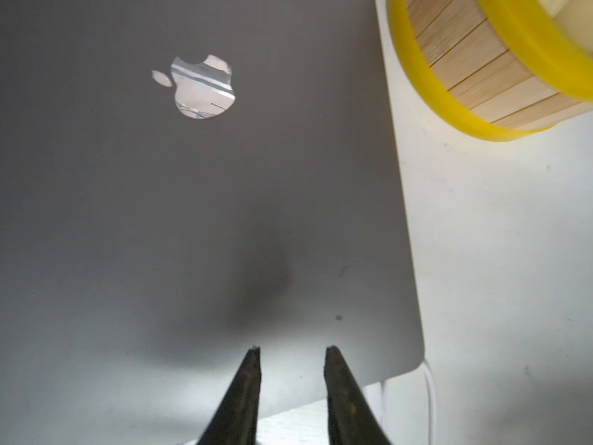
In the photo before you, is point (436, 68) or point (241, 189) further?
point (436, 68)

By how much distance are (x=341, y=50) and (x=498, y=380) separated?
0.22m

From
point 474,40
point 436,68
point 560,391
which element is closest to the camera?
point 474,40

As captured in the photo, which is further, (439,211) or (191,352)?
(439,211)

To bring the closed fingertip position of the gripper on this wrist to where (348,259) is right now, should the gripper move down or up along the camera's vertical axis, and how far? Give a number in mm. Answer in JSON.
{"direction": "up", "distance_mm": 30}

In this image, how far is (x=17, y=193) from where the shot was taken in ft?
0.34

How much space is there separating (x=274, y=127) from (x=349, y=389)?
0.367ft

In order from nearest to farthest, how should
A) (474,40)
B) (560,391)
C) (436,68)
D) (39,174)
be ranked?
(39,174) < (474,40) < (436,68) < (560,391)

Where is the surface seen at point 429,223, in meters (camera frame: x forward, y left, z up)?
(0.165, -0.087, -0.001)

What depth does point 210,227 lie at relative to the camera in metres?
0.12

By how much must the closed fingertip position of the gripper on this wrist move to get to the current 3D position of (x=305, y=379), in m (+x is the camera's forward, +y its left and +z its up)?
(0.032, -0.007, -0.026)

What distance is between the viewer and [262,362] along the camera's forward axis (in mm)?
123

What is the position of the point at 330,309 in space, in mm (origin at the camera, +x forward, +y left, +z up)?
(133, -18, -43)

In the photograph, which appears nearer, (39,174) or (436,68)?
(39,174)

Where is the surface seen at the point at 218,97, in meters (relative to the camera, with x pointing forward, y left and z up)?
(0.124, 0.039, 0.059)

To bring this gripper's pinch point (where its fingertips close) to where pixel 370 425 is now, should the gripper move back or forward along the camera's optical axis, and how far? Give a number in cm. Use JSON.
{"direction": "back", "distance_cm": 3.3}

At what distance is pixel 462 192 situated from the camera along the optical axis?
0.568 feet

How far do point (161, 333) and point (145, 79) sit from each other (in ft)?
0.37

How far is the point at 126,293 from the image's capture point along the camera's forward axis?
0.11 meters

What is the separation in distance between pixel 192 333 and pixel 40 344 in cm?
6.0

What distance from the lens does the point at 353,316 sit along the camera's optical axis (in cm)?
13.6

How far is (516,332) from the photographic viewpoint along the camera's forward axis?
0.580 ft

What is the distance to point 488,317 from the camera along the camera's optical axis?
172mm

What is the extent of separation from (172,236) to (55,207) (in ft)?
0.16

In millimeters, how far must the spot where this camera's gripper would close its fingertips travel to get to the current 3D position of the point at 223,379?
45

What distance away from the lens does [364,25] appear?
0.15 m

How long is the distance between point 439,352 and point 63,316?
0.663 feet
